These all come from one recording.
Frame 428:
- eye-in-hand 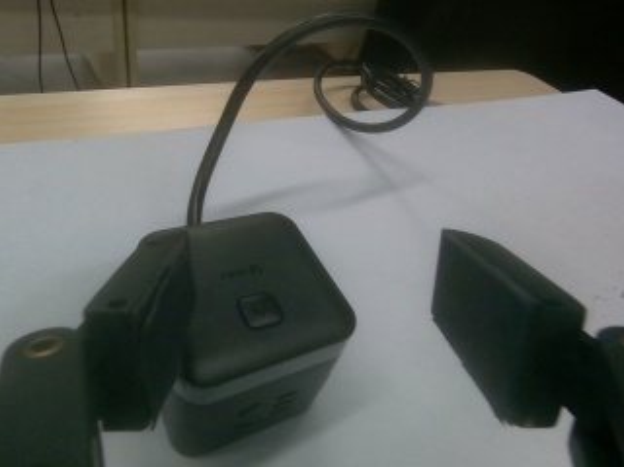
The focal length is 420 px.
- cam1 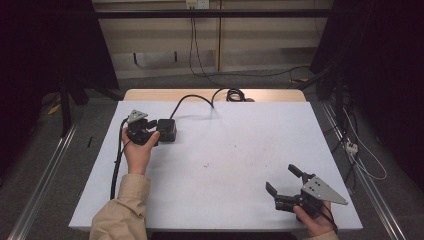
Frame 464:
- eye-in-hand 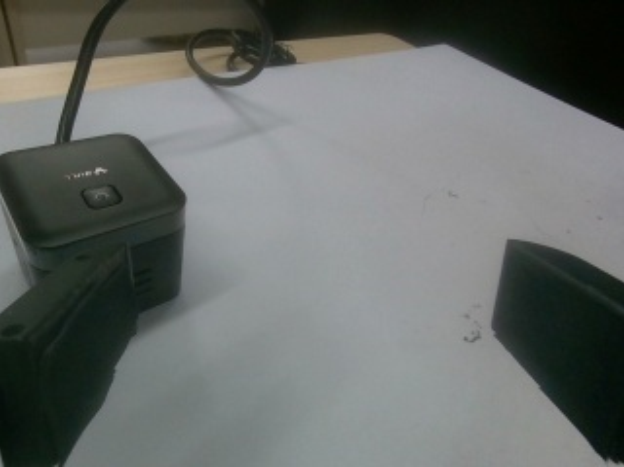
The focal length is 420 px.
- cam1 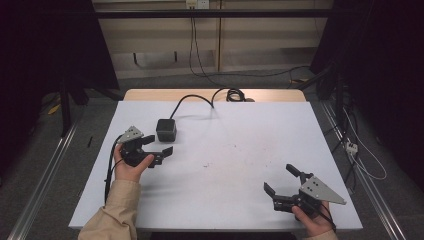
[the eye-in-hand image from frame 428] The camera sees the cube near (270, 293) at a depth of 5.3 inches.
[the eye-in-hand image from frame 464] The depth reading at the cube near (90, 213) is 5.7 inches.
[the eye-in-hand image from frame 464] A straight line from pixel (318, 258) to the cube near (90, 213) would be 5.0 inches long.
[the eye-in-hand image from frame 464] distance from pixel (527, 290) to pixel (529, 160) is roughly 14.1 inches
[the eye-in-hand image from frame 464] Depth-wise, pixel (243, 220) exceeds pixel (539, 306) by 6.4 inches.
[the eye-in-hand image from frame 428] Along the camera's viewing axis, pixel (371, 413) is 6.9 inches out.
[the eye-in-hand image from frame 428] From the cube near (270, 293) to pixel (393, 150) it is 9.0 inches.
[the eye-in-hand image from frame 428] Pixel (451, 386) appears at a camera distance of 7.7 inches.
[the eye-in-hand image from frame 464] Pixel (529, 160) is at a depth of 15.8 inches.
